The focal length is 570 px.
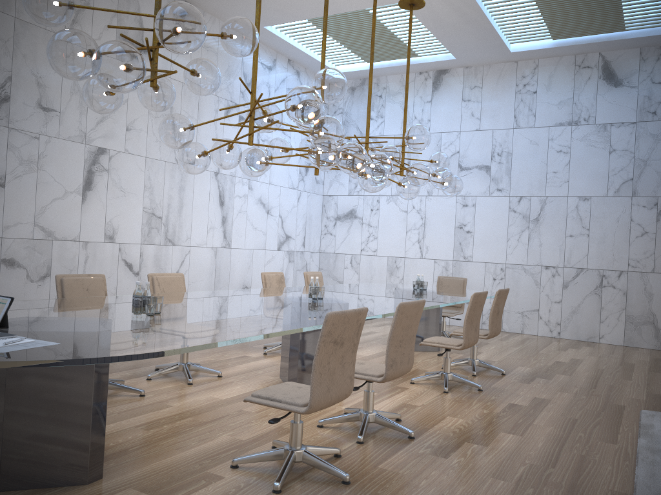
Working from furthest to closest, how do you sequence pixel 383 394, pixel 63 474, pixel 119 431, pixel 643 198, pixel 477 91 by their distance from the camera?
pixel 477 91, pixel 643 198, pixel 383 394, pixel 119 431, pixel 63 474

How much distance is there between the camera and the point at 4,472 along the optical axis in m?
2.92

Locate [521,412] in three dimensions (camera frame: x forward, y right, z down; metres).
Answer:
(5.02, 1.67, 1.45)

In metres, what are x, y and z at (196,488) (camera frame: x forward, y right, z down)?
(3.09, -0.72, 1.30)

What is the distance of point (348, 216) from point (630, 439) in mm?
8298

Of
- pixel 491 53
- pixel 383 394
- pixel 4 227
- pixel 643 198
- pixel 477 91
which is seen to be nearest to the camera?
pixel 383 394

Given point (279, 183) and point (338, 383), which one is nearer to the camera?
point (338, 383)

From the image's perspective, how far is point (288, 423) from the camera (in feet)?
14.2

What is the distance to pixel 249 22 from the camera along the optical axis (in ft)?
13.5

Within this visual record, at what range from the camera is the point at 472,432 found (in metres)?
4.35

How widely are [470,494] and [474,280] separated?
7889mm

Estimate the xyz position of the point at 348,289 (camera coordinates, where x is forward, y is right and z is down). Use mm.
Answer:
(7356, 228, 535)

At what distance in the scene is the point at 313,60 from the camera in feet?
36.6

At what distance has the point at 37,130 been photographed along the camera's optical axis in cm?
677

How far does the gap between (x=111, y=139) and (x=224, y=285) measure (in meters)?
3.21

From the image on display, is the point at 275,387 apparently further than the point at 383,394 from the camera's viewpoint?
No

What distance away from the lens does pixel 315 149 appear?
4772 millimetres

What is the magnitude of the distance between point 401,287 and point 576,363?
253 centimetres

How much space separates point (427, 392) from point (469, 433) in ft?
4.03

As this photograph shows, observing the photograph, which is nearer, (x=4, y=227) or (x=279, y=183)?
(x=4, y=227)

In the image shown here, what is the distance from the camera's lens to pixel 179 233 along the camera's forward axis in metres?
8.84

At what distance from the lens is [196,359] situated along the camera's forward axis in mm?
6447

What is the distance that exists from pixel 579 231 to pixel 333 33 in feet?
18.1
